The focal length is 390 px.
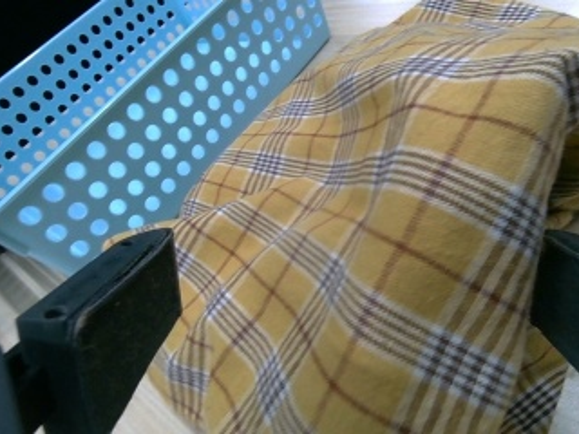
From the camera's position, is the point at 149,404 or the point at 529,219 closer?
the point at 529,219

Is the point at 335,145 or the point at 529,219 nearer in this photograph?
the point at 529,219

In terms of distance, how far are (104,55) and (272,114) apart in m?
0.272

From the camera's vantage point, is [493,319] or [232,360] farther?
[232,360]

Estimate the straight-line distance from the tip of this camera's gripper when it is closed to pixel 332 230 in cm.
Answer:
0.6

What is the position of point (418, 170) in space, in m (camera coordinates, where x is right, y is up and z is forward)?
(0.028, 0.010, 0.082)

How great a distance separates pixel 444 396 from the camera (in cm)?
7.6

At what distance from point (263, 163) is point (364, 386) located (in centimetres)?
12.3

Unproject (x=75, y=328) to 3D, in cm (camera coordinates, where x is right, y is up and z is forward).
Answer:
(-3.2, -1.7, 6.1)

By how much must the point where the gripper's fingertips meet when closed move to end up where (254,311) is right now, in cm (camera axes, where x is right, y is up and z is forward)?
(-2.8, -2.3, 1.3)

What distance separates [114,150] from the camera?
22.4 centimetres

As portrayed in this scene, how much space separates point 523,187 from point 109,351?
0.267 ft

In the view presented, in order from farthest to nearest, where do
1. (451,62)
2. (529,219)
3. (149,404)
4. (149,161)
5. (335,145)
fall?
(149,161) → (149,404) → (335,145) → (451,62) → (529,219)

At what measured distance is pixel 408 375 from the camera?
0.076m

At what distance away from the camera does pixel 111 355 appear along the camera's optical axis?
6.9 cm

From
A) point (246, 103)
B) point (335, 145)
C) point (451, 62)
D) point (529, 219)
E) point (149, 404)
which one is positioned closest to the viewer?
point (529, 219)

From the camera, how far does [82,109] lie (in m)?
0.387

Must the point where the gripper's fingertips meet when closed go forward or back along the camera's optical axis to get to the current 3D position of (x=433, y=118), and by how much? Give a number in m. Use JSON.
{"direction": "back", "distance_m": 0.026}

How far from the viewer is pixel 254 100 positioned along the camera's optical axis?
0.945 feet

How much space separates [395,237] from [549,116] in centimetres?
3.9

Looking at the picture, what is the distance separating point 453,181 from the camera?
0.077m

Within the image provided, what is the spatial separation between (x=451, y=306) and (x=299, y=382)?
39 millimetres

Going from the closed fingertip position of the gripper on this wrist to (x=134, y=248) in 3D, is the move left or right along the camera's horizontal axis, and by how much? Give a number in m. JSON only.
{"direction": "left", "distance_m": 0.049}

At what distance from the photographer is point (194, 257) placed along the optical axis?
0.548 ft

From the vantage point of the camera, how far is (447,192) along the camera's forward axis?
77mm

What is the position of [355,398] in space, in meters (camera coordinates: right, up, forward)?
(0.013, -0.036, 0.077)

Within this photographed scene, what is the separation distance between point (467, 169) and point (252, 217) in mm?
97
